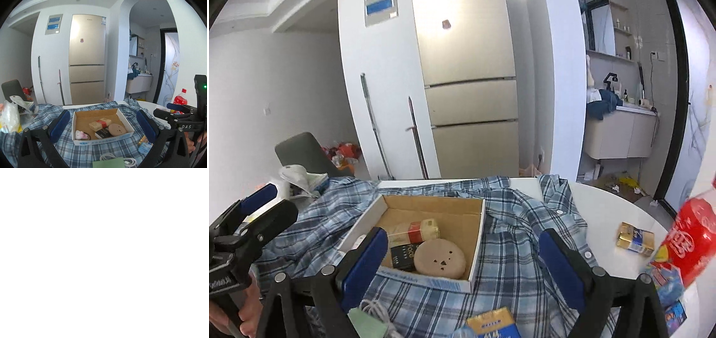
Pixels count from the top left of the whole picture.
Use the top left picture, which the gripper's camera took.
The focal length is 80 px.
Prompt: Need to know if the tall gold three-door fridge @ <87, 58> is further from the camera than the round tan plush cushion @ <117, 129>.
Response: Yep.

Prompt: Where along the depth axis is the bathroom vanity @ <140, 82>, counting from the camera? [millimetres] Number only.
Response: 1585

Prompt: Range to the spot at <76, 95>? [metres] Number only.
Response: 1.148

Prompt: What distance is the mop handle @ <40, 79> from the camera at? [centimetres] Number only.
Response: 125.2

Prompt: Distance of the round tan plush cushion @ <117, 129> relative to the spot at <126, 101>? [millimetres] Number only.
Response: 321

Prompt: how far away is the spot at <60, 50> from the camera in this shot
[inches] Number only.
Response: 49.2

